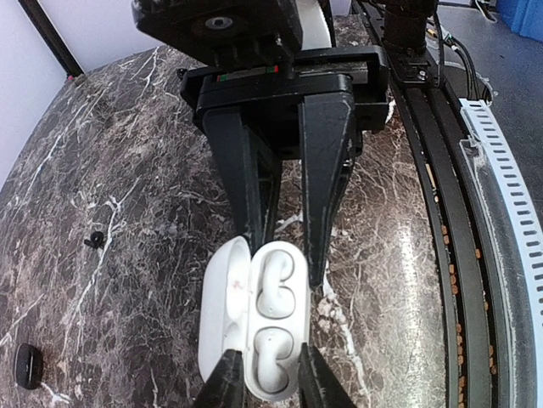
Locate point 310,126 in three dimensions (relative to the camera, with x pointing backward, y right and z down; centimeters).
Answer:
(-11.1, 1.8, -3.1)

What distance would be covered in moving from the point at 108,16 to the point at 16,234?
0.52 meters

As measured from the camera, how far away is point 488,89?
29.0 centimetres

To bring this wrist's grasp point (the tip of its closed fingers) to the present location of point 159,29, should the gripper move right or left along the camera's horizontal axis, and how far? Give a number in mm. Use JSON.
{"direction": "left", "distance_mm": 29}

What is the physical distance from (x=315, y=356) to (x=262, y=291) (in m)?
0.04

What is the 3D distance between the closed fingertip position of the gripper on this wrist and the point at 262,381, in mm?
11

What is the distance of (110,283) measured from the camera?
10.43 inches

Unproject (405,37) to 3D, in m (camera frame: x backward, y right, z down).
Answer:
(-0.321, 0.192, -0.228)

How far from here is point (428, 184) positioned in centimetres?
25.0

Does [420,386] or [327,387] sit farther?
[420,386]

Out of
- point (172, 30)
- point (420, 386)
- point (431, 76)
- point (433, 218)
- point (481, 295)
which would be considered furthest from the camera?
point (431, 76)

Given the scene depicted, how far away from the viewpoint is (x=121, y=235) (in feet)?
0.96

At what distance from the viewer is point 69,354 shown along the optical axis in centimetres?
23.1

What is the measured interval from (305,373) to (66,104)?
0.67m

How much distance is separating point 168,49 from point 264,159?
50.6cm

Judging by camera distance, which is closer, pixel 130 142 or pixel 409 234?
pixel 409 234

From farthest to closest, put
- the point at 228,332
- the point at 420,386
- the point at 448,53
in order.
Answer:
the point at 448,53 > the point at 420,386 > the point at 228,332

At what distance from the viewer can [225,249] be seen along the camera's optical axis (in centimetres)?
11.2

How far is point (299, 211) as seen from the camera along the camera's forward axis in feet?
0.87

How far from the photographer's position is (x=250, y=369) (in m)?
0.10

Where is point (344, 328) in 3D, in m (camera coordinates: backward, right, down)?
(-0.205, 0.061, 0.094)

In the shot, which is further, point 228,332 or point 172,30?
point 228,332

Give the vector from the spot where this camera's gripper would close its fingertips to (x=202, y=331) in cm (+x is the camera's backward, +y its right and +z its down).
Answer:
(-0.6, -2.5, -0.8)

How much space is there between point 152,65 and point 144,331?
46.7 centimetres

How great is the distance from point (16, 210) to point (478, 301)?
629 millimetres

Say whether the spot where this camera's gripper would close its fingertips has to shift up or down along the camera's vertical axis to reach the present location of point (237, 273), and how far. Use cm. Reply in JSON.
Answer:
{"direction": "up", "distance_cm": 2.8}

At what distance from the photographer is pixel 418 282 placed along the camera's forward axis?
208 mm
